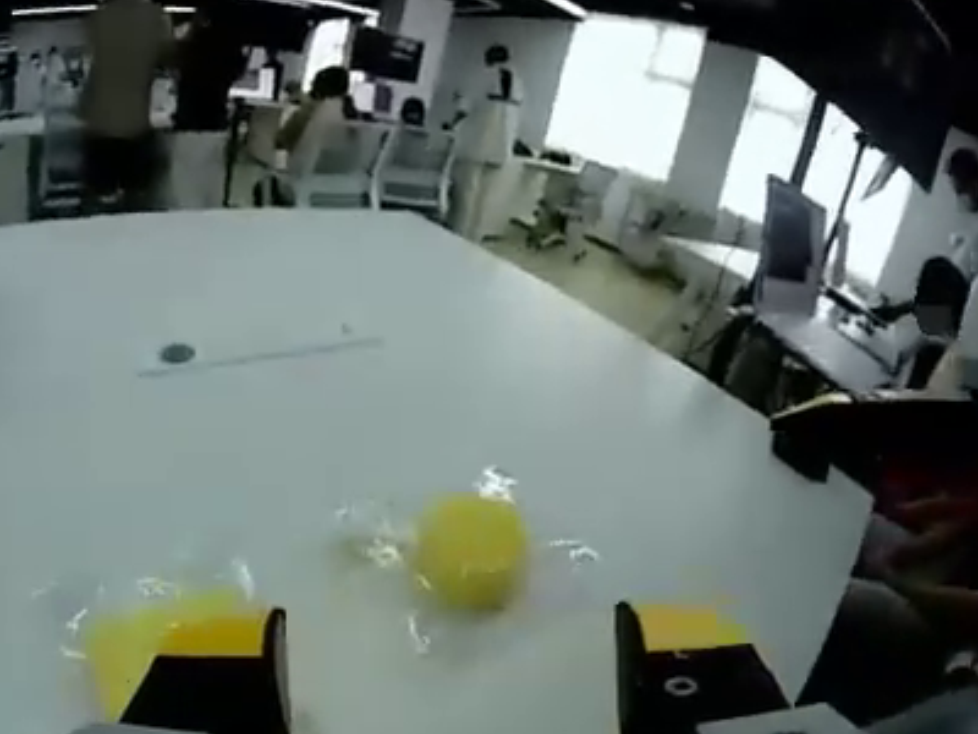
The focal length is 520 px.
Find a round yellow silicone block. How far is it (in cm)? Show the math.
Pixel: (470, 546)
Edge pixels: (415, 544), (527, 560)
Apparent size = √((527 - 415)² + (560 - 544)²) = 113 px
Physical size ≈ 7.3 cm
Depth = focal length × physical size / apparent size = 520 × 7.3 / 113 = 33.6 cm
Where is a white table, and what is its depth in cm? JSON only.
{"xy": [28, 446], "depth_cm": 31.7}
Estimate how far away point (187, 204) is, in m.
2.590
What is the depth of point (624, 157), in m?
4.925
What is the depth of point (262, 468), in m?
0.387
